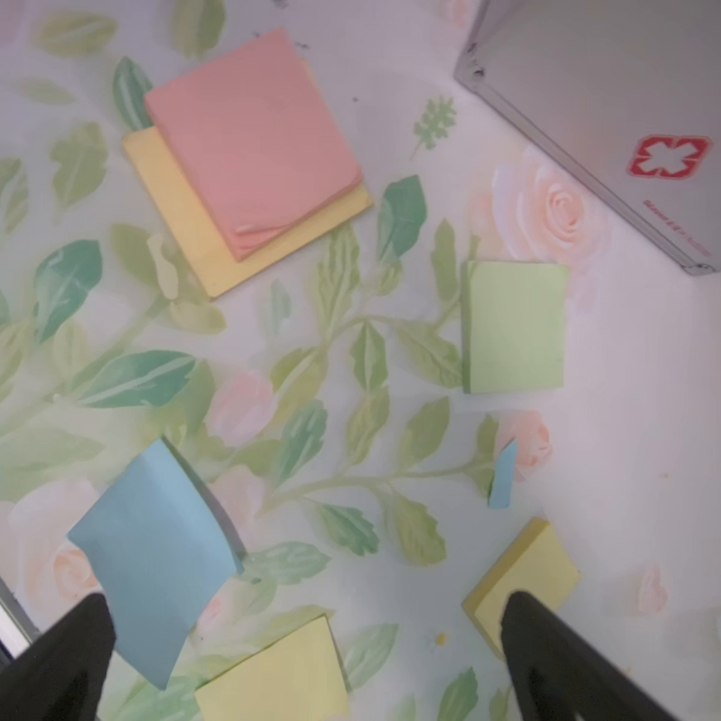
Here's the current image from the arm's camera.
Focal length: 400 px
With respect to the gripper tips, the lateral displacement of the yellow square at (536, 566) is 15.2 centimeters to the right.
The blue page at (151, 539) is positioned to the gripper's left.
Ignoring sideways offset, the blue page at (151, 539) is ahead of the fingertips along the tool axis by 8.4 centimeters.
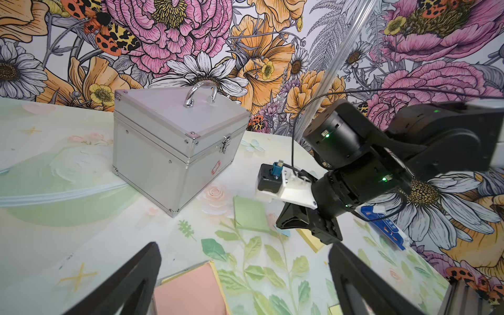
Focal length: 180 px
With respect to the gripper tips, the lateral displacement of the silver case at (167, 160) is 12.6 centimeters to the left.
Ignoring sideways offset, the silver case is ahead of the fingertips along the tool axis by 18.3 centimeters.
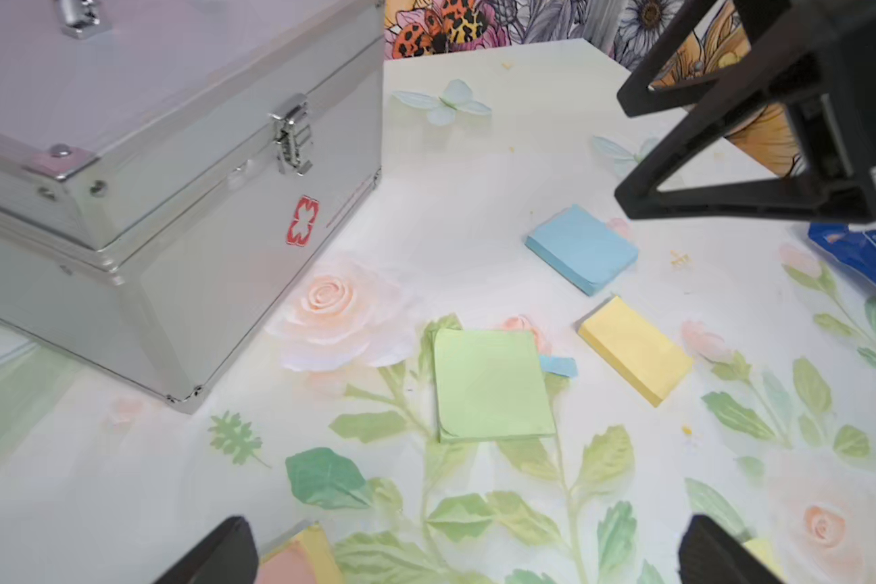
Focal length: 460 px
With respect to the gripper tips, the lateral displacement of the silver case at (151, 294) is 14.8 centimeters to the left.
Ignoring sideways offset, the green square at (493, 401) is ahead of the fingertips along the tool axis by 18.2 centimeters.
